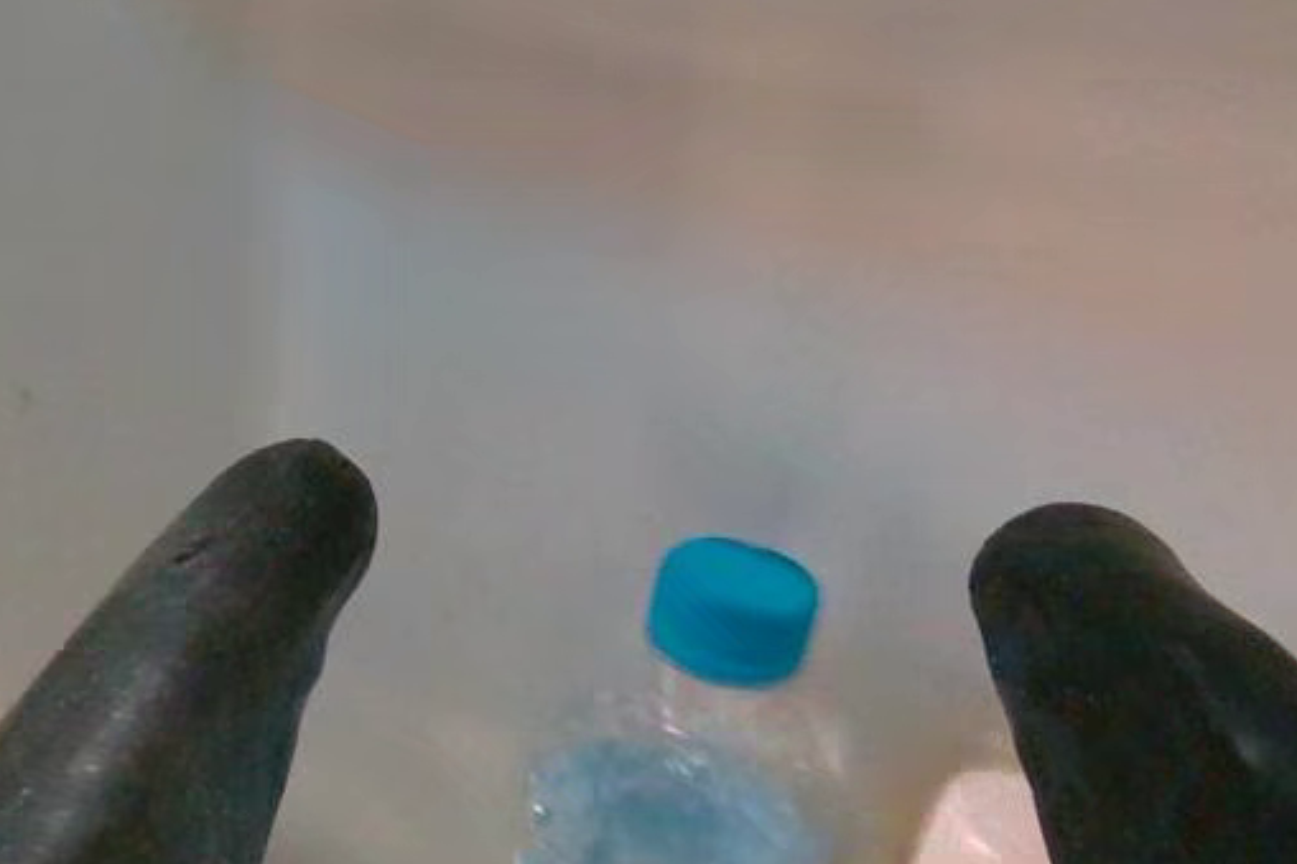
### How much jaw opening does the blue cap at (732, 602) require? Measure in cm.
2.6

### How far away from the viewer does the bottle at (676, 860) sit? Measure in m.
0.172

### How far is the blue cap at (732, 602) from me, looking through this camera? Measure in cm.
15.7

